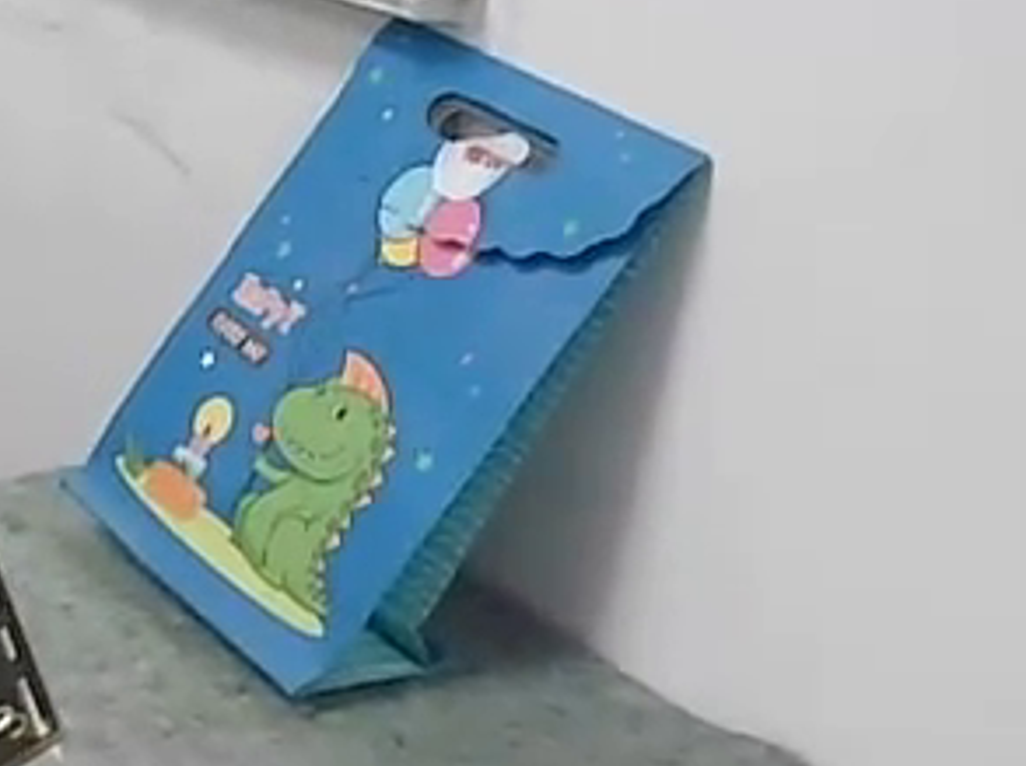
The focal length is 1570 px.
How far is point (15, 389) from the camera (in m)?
1.120
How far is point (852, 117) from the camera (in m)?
0.594
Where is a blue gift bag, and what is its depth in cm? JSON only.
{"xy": [386, 372], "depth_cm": 68.6}
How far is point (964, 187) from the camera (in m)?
0.564
